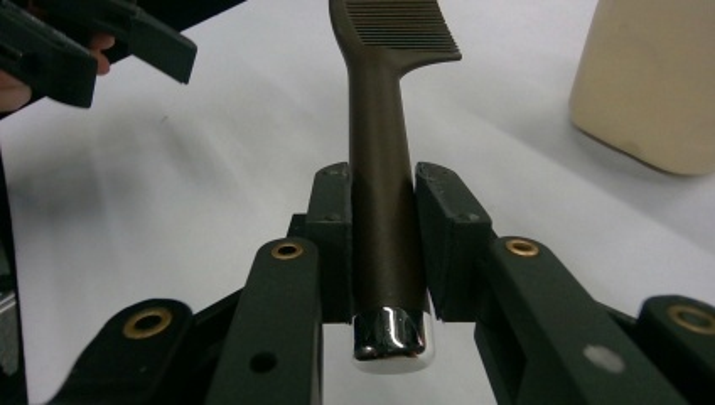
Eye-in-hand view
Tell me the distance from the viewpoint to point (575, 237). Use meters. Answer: 0.182 m
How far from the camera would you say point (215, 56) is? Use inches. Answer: 14.5 in
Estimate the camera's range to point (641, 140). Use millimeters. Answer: 188 mm
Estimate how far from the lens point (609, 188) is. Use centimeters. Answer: 19.6 cm
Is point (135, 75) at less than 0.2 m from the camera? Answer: No
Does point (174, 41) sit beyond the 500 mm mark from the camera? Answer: No
